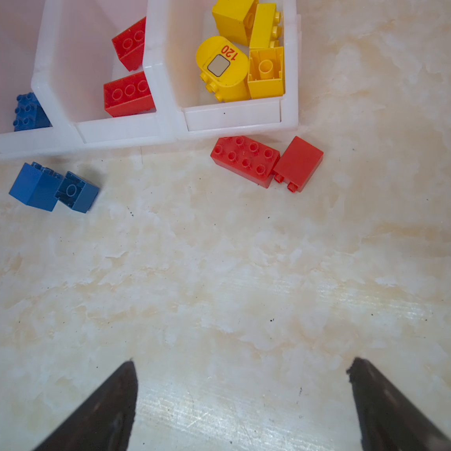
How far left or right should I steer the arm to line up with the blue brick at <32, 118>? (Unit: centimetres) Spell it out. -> Left twenty-six centimetres.
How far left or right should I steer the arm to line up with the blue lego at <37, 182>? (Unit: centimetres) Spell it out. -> Left twenty-three centimetres.
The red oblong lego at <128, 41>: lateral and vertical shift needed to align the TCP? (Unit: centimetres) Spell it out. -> Left fourteen centimetres and up thirteen centimetres.
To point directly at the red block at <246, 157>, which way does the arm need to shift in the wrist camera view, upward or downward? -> Up.
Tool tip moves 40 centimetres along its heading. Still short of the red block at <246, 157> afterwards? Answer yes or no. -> No.
